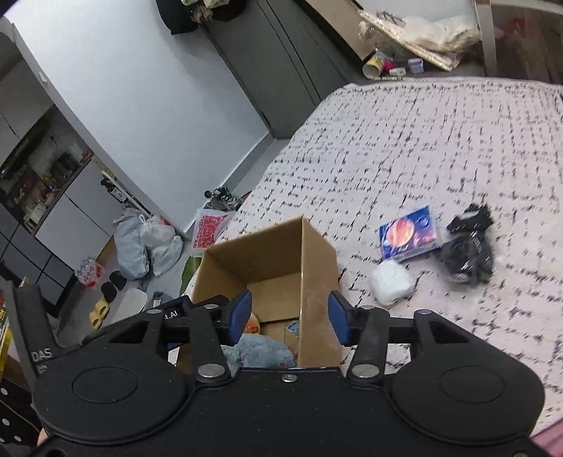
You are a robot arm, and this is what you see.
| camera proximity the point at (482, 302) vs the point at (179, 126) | The point at (482, 302) |
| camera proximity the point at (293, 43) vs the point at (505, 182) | The point at (505, 182) |
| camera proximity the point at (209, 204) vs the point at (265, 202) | The point at (265, 202) |
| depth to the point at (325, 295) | 0.249 m |
